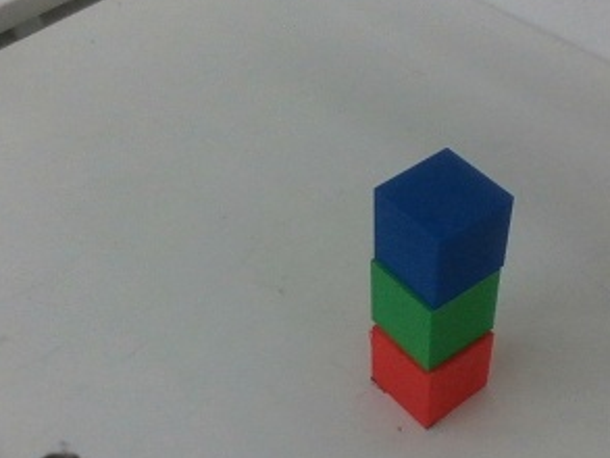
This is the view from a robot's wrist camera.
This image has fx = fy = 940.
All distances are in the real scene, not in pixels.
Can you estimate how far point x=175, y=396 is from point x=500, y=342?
20.4 cm.
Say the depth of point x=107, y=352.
59.8 cm.
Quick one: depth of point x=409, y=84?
76.8 cm.
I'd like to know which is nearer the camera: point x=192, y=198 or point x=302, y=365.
Point x=302, y=365.
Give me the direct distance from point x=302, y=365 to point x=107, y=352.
12.5 cm.
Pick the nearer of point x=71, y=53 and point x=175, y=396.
Point x=175, y=396.
